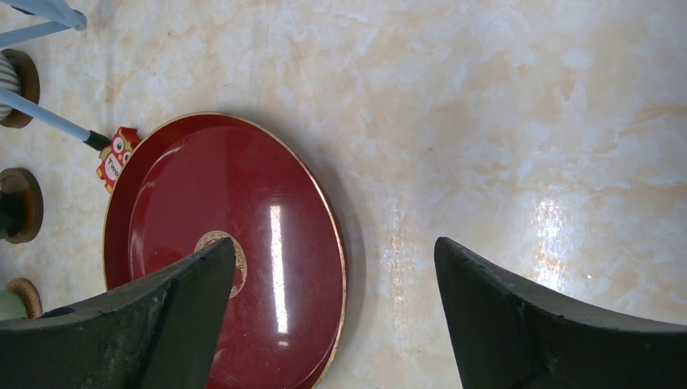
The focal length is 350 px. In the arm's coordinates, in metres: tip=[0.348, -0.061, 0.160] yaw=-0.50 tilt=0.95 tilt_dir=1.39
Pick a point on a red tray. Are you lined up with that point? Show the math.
Red tray: at (215, 182)
Going straight down, the gripper lands at: (409, 224)
Offset right in the image: about -0.197 m
Offset up in the image: about 0.036 m
Image right, in the arm's axes = (cos(yaw), sin(yaw)) = (cos(-0.50), sin(-0.50)) = (0.878, -0.479)
Image up, in the arm's axes = (-sin(yaw), cos(yaw)) = (0.479, 0.878)
Move = offset right * image right + offset up * image up = -0.197 * (0.878, -0.479) + 0.036 * (0.479, 0.878) = (-0.156, 0.126) m
Goal = tip + move = (0.348, -0.061) + (-0.156, 0.126) = (0.192, 0.065) m
Distance to move = sqrt((-0.156)^2 + 0.126^2) = 0.201 m
Lined up (within 0.02 m)? 0.201 >= 0.02, so no
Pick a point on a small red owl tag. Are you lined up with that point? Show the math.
Small red owl tag: at (115, 154)
Going straight down, the gripper lands at: (409, 224)
Offset right in the image: about -0.331 m
Offset up in the image: about 0.069 m
Image right, in the arm's axes = (cos(yaw), sin(yaw)) = (cos(-0.50), sin(-0.50)) = (0.878, -0.479)
Image up, in the arm's axes = (-sin(yaw), cos(yaw)) = (0.479, 0.878)
Move = offset right * image right + offset up * image up = -0.331 * (0.878, -0.479) + 0.069 * (0.479, 0.878) = (-0.258, 0.219) m
Goal = tip + move = (0.348, -0.061) + (-0.258, 0.219) = (0.090, 0.158) m
Distance to move = sqrt((-0.258)^2 + 0.219^2) = 0.338 m
Lined up (within 0.02 m)? 0.338 >= 0.02, so no
